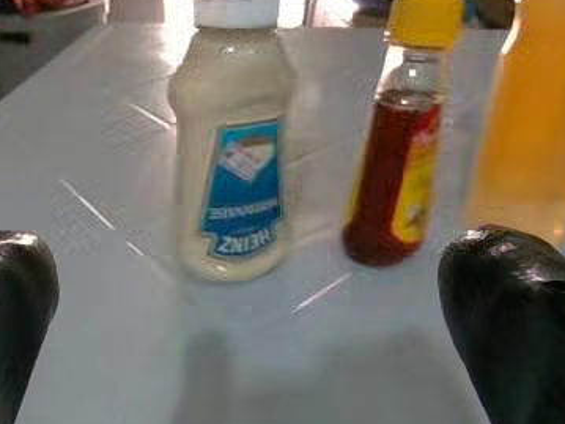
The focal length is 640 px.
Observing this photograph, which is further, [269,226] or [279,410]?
[269,226]

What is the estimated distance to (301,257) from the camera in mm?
341

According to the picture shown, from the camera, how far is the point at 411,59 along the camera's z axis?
0.298 meters

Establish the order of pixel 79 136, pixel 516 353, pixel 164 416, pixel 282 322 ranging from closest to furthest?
pixel 516 353 < pixel 164 416 < pixel 282 322 < pixel 79 136

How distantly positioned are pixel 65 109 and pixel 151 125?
0.303ft

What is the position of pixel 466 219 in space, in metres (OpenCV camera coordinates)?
(0.103, 0.005, 0.377)

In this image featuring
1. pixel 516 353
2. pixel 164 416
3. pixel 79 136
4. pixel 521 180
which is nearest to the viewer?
pixel 516 353

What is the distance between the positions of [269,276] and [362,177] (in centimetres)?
6.7

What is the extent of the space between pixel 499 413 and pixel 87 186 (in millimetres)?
356

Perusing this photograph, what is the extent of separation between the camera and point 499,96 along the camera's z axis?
13.35 inches

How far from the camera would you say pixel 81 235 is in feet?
1.148

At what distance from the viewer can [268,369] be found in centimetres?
26.3

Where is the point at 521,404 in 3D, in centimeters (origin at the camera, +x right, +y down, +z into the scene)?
(2.9, 2.4, 8.2)

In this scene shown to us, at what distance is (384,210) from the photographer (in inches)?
12.51

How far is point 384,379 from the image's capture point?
262mm

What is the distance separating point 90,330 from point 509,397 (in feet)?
0.736

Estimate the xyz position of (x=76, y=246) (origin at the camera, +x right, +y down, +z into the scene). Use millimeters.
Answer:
(-112, 19, 339)

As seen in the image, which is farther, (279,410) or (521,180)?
(521,180)

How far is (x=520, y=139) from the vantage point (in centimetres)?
33.5

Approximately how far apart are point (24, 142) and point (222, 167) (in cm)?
26.4

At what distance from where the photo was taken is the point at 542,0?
31.0 centimetres

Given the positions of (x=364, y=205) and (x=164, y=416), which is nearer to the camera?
(x=164, y=416)

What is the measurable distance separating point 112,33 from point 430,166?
0.602 metres
